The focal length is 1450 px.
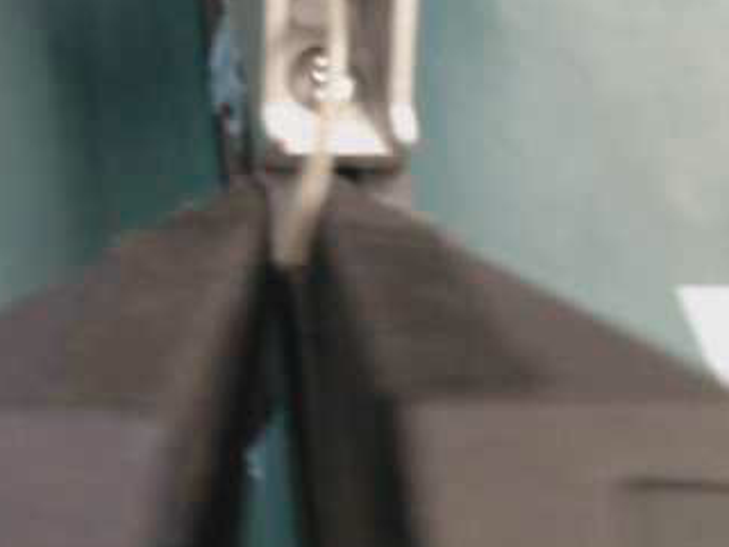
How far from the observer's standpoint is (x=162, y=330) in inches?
4.32

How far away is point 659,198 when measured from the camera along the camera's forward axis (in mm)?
237

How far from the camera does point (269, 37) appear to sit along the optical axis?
0.569 feet

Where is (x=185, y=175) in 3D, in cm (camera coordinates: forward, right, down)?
(21.6, -2.7, -1.5)

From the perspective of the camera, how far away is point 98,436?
8.9 cm

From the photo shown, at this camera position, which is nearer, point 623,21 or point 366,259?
point 366,259

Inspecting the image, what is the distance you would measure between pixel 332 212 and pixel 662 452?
0.063 metres

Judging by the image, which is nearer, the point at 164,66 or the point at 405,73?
the point at 405,73

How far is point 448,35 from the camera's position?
0.809 feet

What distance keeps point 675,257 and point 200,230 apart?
111 millimetres

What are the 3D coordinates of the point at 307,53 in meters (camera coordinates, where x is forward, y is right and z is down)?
(0.181, -0.007, -0.028)

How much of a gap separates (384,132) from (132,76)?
0.206 ft

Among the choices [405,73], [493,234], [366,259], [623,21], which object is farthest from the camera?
[623,21]

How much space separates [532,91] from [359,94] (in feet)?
0.231

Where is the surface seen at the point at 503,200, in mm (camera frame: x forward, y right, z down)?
(229, 22, -11)

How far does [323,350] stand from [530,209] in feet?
0.304

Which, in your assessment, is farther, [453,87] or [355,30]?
[453,87]

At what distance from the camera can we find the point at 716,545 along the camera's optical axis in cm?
7.4

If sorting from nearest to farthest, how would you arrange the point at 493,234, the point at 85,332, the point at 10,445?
the point at 10,445, the point at 85,332, the point at 493,234

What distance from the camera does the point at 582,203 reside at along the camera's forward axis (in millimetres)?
233

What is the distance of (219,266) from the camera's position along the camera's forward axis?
12.9cm

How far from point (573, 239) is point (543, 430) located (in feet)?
0.447

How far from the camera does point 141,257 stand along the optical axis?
5.10 inches
